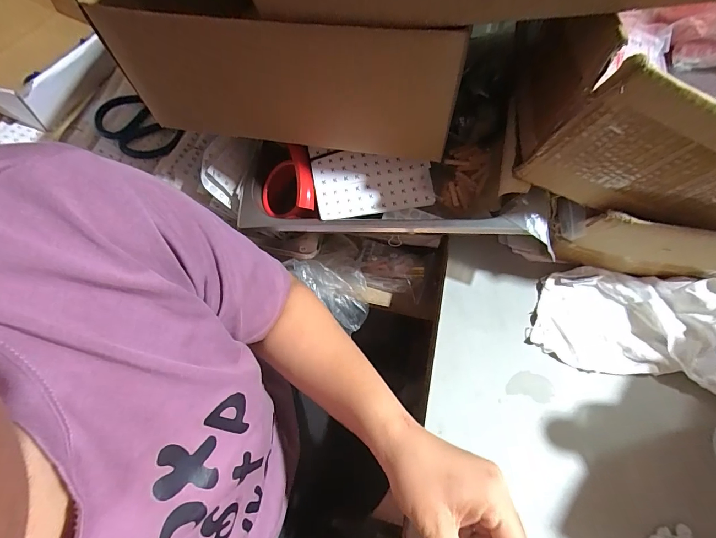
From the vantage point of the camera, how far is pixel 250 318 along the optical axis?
1.040 ft

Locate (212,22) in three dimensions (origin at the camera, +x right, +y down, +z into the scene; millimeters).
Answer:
(-105, -178, 261)

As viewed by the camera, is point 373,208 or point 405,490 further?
point 373,208

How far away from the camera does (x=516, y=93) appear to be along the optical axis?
0.373 meters

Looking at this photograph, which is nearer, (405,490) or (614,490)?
(405,490)

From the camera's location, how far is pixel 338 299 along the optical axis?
484 millimetres

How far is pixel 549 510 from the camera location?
310 mm

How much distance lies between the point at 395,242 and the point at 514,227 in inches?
7.57

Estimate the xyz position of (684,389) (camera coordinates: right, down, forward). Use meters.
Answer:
(0.322, 0.119, 0.356)

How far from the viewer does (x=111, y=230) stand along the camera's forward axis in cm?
19.0

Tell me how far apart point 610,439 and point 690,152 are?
0.831 ft

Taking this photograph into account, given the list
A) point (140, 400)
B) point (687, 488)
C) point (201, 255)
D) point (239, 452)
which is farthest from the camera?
point (687, 488)

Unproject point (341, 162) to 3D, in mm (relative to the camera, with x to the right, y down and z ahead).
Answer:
(-18, -115, 391)

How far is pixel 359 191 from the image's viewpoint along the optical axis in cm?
38.9

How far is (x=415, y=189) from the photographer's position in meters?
0.391

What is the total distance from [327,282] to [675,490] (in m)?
0.395

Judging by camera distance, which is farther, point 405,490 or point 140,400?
point 405,490

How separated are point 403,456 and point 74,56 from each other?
0.685 metres

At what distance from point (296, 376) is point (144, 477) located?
153 mm

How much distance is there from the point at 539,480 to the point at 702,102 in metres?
0.310

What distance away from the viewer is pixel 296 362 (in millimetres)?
342

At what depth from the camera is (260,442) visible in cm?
29.6

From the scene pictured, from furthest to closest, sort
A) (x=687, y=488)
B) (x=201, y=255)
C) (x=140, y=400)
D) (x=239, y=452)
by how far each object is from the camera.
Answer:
1. (x=687, y=488)
2. (x=239, y=452)
3. (x=201, y=255)
4. (x=140, y=400)
